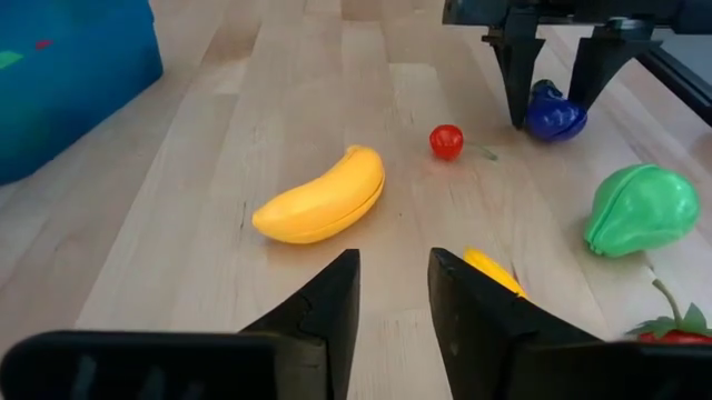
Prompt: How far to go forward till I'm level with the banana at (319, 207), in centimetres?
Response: 9.4cm

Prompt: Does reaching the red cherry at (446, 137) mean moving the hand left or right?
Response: Right

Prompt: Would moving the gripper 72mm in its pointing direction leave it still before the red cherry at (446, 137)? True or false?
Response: True

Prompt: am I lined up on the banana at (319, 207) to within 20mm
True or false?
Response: False

